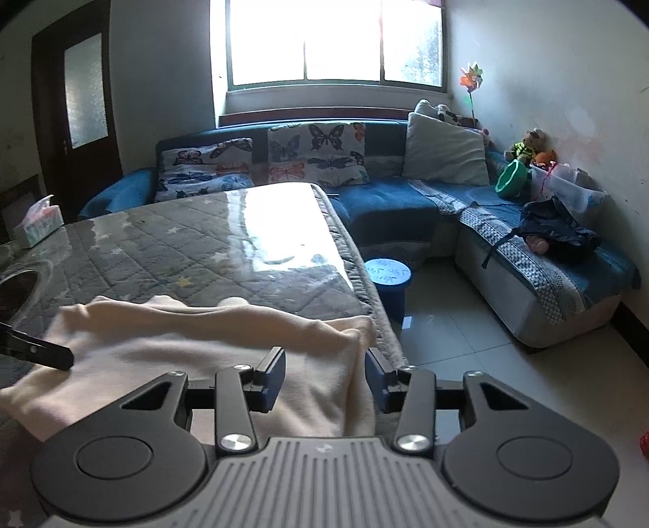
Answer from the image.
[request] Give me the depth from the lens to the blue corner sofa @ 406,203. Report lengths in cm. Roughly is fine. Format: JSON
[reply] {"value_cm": 142}
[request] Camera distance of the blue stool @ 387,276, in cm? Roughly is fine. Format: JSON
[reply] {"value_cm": 114}
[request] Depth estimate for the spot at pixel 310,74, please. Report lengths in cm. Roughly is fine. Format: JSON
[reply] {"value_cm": 222}
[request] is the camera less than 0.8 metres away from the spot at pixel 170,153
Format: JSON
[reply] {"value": false}
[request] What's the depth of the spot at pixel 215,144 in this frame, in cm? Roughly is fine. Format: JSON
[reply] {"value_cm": 167}
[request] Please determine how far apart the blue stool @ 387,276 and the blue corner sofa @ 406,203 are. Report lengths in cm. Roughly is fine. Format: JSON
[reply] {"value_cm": 49}
